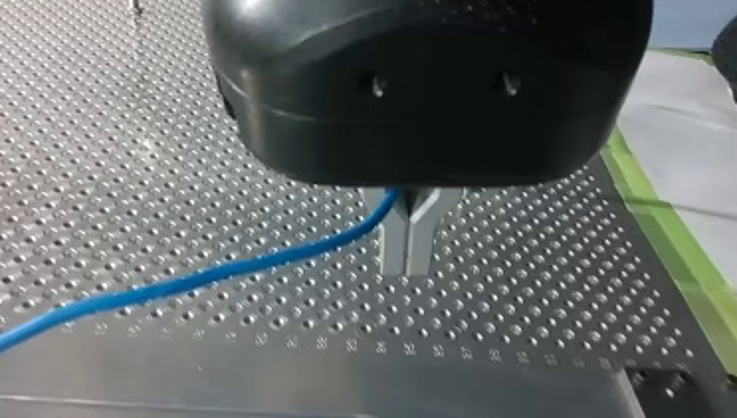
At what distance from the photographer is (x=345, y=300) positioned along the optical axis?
16.94 inches

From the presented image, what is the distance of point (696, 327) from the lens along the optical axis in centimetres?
46.6

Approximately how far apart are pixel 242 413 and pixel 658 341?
306 millimetres

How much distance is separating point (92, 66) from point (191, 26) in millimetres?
155

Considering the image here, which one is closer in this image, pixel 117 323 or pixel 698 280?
pixel 117 323

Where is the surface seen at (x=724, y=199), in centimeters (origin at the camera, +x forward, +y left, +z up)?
(63.4, -37.0, 1.0)

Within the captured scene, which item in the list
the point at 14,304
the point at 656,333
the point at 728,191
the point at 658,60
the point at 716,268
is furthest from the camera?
the point at 658,60

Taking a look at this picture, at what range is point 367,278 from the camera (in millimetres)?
451

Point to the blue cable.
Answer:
[183, 282]

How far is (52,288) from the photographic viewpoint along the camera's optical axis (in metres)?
0.40

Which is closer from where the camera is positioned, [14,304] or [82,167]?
[14,304]

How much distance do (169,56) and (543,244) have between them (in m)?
0.46

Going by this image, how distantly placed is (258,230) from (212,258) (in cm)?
4.7

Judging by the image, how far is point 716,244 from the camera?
1.839 feet

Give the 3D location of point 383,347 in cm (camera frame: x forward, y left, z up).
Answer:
(40.1, -1.0, -9.3)

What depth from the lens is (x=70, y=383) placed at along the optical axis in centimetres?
34.4

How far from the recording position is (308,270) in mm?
447

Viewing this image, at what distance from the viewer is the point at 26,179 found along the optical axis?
0.48 metres
